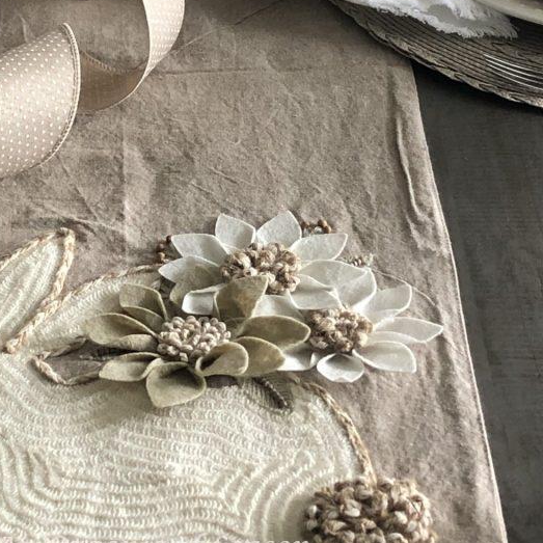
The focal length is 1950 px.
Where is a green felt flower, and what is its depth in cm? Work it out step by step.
Location: (192, 341)
Endpoints: (94, 343), (307, 329)
Apparent span = √((307 - 94)² + (343 - 329)²) = 213 px
Physical span ≈ 10.8 cm
Depth = focal length × physical span / apparent span = 1950 × 10.8 / 213 = 98.9 cm
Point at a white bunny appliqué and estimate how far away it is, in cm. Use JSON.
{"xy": [97, 460], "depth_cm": 95.4}
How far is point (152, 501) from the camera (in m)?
0.935
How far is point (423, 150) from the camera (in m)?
1.122
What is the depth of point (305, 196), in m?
1.093
